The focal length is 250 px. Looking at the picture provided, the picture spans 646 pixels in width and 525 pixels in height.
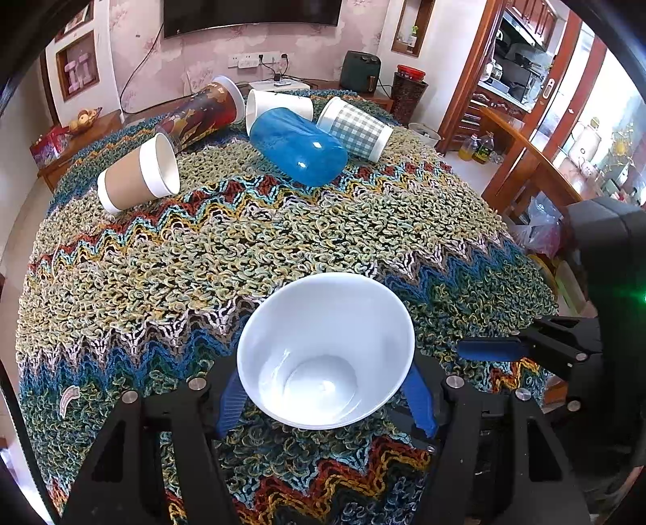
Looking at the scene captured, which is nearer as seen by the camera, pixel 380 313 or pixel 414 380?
pixel 414 380

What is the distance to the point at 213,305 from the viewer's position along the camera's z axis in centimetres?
17.6

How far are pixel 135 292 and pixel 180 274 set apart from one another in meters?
0.047

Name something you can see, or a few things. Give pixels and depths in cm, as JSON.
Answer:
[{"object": "brown paper cup", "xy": [137, 178], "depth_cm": 17.6}, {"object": "dark printed cup", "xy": [202, 113], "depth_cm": 25.3}, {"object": "checked cup", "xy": [355, 129], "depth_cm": 26.0}, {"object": "zigzag cloth", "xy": [283, 226], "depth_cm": 22.7}, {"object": "plain white cup", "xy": [323, 347], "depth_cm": 12.2}, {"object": "blue tumbler", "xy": [299, 148], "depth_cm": 22.4}]

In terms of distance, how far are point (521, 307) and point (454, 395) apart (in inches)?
9.02

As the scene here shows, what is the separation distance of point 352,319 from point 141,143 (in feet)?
1.397

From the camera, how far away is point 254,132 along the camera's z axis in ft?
0.784

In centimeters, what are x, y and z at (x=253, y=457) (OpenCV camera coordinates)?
(-4.5, 12.1, 12.1)

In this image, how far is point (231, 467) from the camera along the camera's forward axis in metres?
0.115

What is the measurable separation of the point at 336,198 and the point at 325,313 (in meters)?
0.174

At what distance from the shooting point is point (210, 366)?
5.97 inches

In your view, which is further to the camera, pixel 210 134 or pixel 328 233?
pixel 210 134

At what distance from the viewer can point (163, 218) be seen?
0.677ft

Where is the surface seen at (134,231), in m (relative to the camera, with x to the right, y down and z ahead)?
(-0.191, -0.039, 0.195)

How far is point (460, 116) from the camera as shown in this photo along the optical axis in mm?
1440

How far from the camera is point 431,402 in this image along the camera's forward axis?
0.069 metres

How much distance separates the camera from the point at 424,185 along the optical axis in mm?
298

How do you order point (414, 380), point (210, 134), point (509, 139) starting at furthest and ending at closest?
point (509, 139)
point (210, 134)
point (414, 380)
